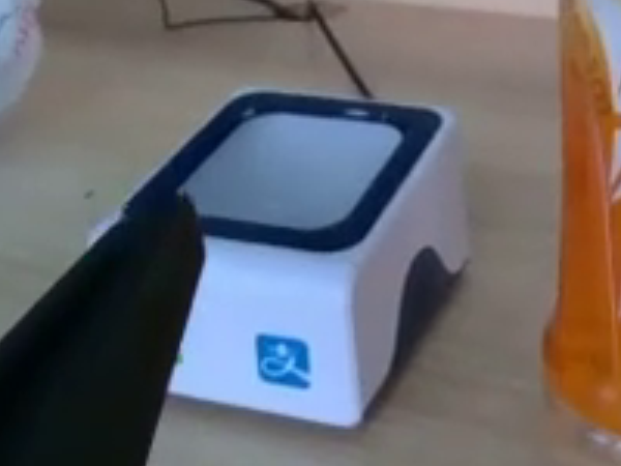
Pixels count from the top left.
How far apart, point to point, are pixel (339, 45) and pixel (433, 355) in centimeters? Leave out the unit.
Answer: 33.2
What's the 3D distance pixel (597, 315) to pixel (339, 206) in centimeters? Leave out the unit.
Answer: 9.8
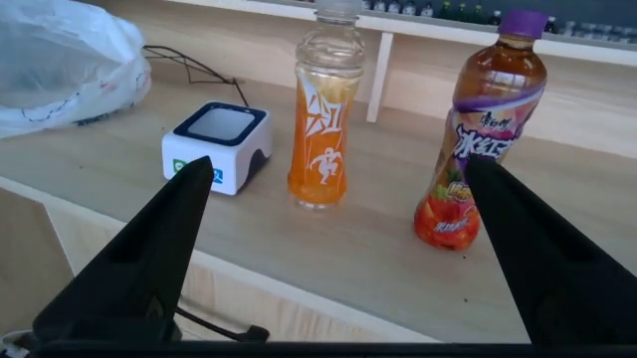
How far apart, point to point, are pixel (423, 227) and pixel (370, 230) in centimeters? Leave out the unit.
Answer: 5.5
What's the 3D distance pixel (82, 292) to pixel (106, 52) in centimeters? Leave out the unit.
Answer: 67.4
